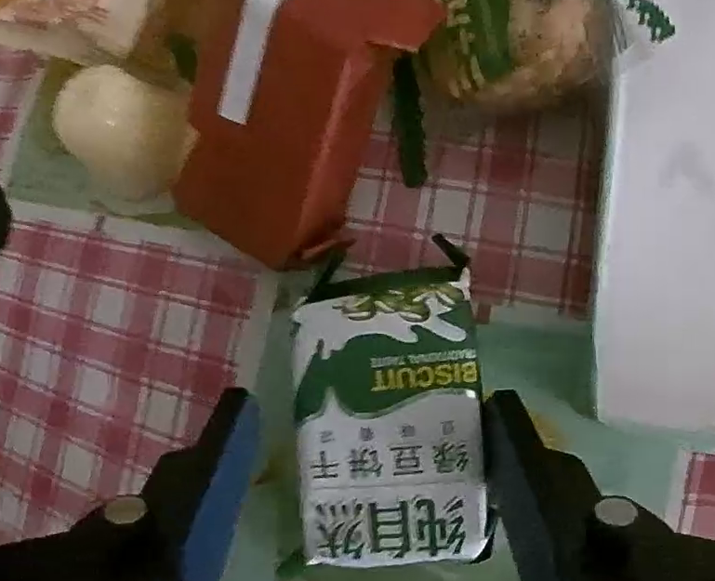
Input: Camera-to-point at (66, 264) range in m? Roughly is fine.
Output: ~0.17 metres
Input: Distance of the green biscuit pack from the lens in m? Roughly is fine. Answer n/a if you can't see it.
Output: ~0.12 metres
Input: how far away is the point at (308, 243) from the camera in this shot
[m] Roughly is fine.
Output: ~0.14 metres
